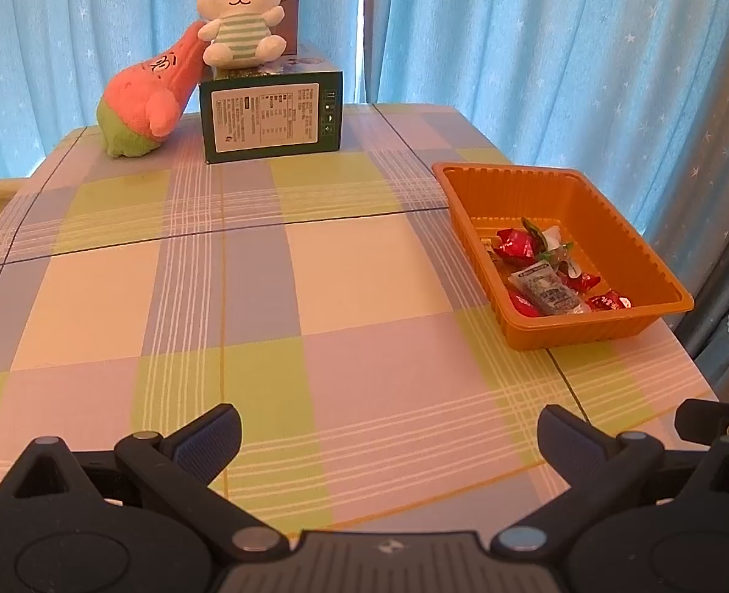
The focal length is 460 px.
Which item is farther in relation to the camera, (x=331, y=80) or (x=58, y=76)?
(x=58, y=76)

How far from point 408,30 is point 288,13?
1.102ft

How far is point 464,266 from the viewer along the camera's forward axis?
0.488 m

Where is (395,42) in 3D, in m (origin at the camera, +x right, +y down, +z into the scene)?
(0.060, -0.538, 0.860)

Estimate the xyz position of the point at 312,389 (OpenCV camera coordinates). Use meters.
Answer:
(-0.042, 0.074, 0.359)

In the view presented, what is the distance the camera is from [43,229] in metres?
0.495

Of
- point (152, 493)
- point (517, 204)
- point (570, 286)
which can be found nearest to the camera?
point (152, 493)

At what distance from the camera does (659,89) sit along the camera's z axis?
802mm

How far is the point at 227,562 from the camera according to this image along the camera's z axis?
57 millimetres

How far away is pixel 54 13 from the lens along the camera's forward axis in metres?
0.741

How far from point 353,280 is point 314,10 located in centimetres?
61.1

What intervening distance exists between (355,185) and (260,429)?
1.224ft

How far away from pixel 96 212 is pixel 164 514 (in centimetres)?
57.7

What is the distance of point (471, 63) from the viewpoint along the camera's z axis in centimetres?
85.8

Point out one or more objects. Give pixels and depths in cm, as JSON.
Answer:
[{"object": "dark green printed carton", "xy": [270, 119], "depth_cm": 60.9}, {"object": "striped shirt", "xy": [242, 36], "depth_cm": 54.3}, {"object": "pastel checked tablecloth", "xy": [304, 291], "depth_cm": 44.4}]

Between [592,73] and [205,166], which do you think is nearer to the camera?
[205,166]

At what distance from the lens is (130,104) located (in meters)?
0.582

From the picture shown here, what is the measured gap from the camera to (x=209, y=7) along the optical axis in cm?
52.1
